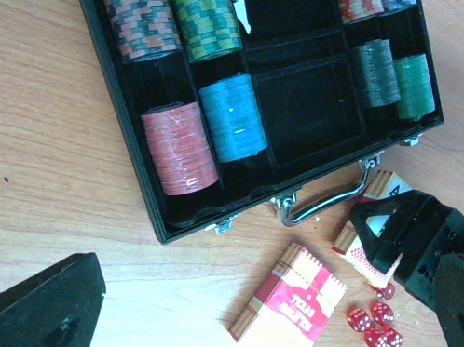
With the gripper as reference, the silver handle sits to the right.
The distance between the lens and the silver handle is 30.4 cm.
